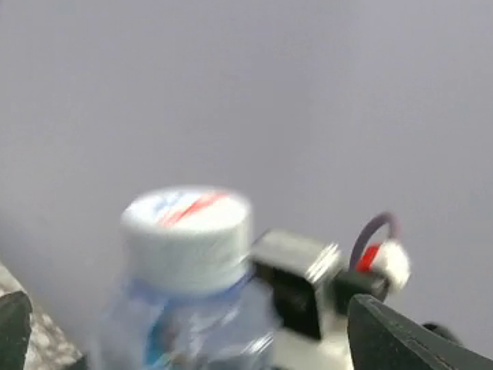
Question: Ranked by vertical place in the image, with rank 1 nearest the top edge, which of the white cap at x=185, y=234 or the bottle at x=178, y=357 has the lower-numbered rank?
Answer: The white cap

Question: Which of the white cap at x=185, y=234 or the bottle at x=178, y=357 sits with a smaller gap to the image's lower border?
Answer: The bottle

